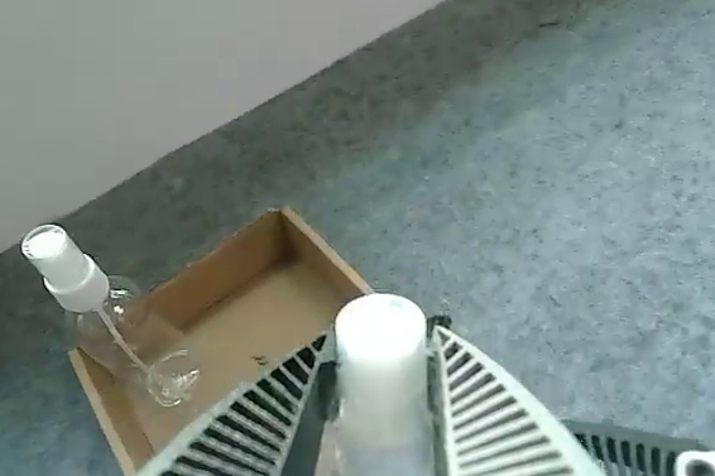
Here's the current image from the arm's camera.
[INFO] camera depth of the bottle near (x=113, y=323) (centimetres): 27.6
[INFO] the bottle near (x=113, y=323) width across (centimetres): 3.9
